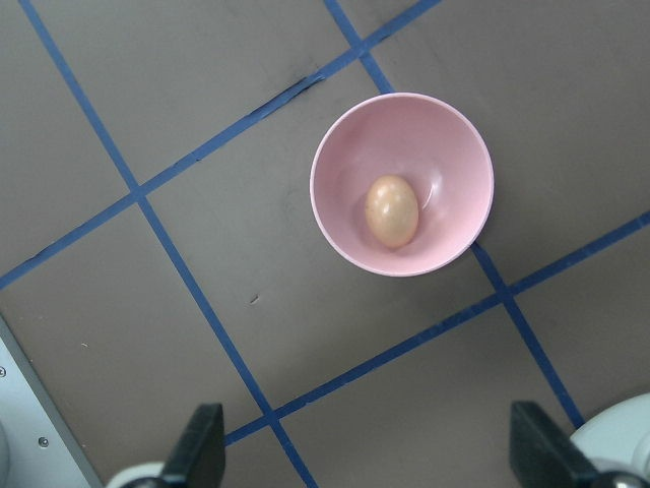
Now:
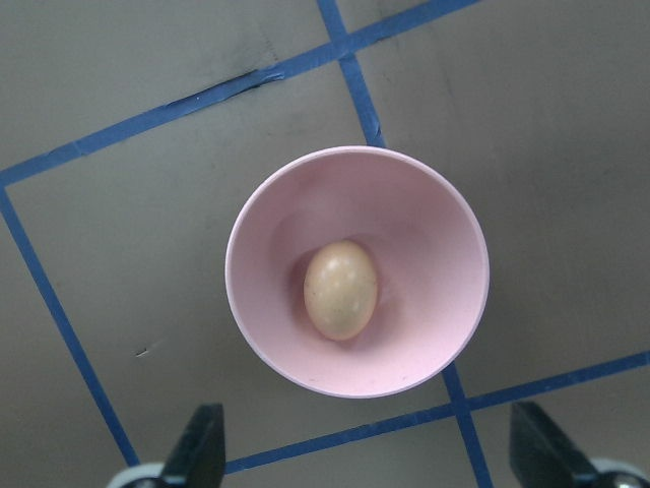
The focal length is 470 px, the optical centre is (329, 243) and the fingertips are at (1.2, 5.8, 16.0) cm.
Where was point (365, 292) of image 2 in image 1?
[409, 204]
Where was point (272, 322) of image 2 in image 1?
[350, 241]
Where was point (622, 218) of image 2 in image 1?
[585, 119]
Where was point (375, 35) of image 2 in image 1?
[379, 36]
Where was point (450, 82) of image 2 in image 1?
[437, 55]
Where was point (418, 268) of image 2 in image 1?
[445, 187]
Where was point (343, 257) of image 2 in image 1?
[389, 183]
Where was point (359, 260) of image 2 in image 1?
[400, 184]
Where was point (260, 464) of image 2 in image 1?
[358, 376]
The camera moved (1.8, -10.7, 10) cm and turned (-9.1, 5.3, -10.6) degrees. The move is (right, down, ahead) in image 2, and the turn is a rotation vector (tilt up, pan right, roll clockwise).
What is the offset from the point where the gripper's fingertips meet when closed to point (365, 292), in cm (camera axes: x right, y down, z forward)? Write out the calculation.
In image 1: (409, 204)
Lens distortion: small
With the camera's turn undone = (409, 204) rotated by (9.1, -5.3, 10.6) degrees = (379, 140)
Disparity in y = 140 − 292 = -152 px
Pixels from centre = 140 − 243 = -103 px
Depth = (focal length × move down − pixels from centre × move ahead) / disparity = (470 × (-10.7) − (-103) × 10) / (-152) = (-5029 − (-1030)) / (-152) = -3999 / (-152) = 26.3 cm
Right of the camera = (x − centre x) × depth / focal length = (365 − 329) × 26.3 / 470 = 2.0 cm
Down from the camera = (y − centre y) × depth / focal length = (292 − 243) × 26.3 / 470 = 2.7 cm
Offset = (right, down, depth) − fingertips = (2.0, 2.7, 26.3) − (1.2, 5.8, 16.0) = (0.8, -3.1, 10.3) cm
Between the fingers? no
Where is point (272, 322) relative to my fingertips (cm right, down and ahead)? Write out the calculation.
In image 1: (350, 241)
Lens distortion: small
With the camera's turn undone = (350, 241) rotated by (9.1, -5.3, 10.6) degrees = (314, 166)
Disparity in y = 166 − 322 = -156 px
Pixels from centre = 166 − 243 = -77 px
Depth = (focal length × move down − pixels from centre × move ahead) / disparity = (470 × (-10.7) − (-77) × 10) / (-156) = (-5029 − (-770)) / (-156) = -4259 / (-156) = 27.3 cm
Right of the camera = (x − centre x) × depth / focal length = (272 − 329) × 27.3 / 470 = -3.3 cm
Down from the camera = (y − centre y) × depth / focal length = (322 − 243) × 27.3 / 470 = 4.6 cm
Offset = (right, down, depth) − fingertips = (-3.3, 4.6, 27.3) − (1.2, 5.8, 16.0) = (-4.5, -1.2, 11.3) cm
Between the fingers? no
